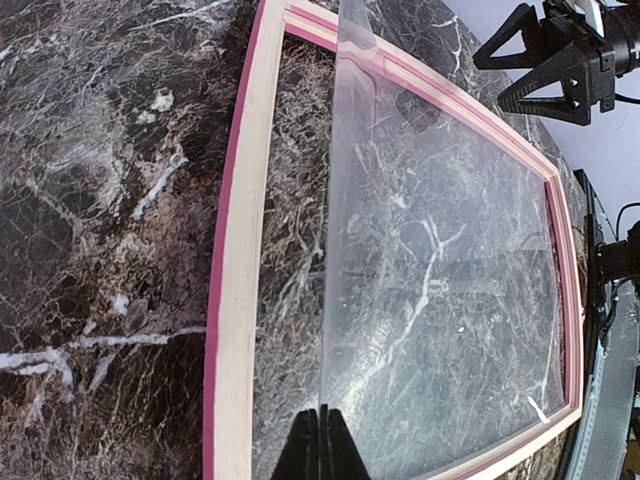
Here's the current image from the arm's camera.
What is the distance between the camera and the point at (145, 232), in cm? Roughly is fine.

15 centimeters.

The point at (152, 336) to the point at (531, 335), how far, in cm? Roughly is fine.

33 centimeters.

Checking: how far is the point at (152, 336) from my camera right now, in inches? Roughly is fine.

5 inches.

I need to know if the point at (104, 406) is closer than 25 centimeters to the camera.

Yes.

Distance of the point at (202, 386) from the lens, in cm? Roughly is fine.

14 centimeters.

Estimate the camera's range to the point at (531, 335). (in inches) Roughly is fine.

11 inches.

